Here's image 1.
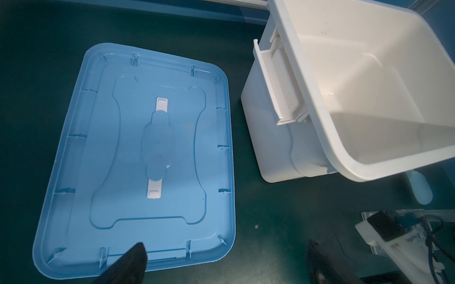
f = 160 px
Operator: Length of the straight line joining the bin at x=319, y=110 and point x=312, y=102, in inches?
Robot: 0.4 inches
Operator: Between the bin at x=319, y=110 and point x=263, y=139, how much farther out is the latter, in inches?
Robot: 4.7 inches
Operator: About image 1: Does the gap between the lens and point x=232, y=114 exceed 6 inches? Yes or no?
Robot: yes
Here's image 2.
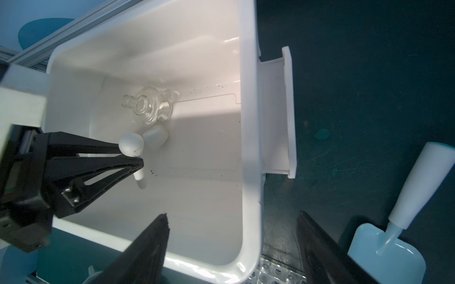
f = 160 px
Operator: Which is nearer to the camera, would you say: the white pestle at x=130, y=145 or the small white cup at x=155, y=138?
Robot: the white pestle
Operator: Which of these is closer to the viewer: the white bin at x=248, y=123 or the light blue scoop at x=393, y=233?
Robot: the white bin
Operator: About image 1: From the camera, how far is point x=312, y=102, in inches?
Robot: 5.6 inches
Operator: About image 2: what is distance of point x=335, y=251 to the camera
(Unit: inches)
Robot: 2.6 inches
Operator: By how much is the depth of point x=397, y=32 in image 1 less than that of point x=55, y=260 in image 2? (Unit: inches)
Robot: 7.8 inches
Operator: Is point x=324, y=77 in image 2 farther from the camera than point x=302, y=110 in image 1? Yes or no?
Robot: yes
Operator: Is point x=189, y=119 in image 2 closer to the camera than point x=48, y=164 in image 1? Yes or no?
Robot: no
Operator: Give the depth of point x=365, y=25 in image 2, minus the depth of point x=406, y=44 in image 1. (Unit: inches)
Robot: -2.7 inches
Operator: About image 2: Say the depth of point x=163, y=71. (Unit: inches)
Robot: 10.8 inches
